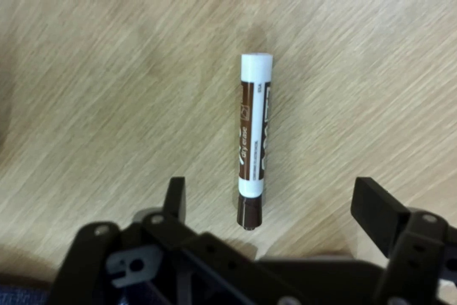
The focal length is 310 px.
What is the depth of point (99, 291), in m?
0.085
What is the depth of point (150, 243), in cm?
10.9
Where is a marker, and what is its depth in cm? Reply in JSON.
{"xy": [257, 62], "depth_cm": 17.5}
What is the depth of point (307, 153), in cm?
21.6
